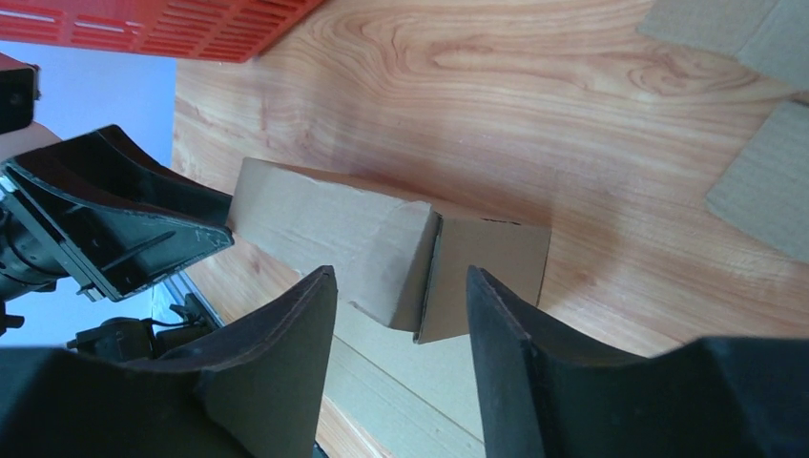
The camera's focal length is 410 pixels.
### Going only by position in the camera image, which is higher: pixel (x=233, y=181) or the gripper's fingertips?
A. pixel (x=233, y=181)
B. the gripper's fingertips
A

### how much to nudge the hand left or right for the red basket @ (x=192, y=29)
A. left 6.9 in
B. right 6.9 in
A

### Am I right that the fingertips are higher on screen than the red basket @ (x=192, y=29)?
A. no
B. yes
A

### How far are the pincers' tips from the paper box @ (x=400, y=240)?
0.7 in.

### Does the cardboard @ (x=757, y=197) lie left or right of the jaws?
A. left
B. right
B

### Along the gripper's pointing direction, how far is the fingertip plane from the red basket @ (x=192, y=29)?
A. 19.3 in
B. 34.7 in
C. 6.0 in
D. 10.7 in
D

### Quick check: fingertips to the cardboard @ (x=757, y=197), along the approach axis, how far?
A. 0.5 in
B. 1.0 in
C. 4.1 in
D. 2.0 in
B

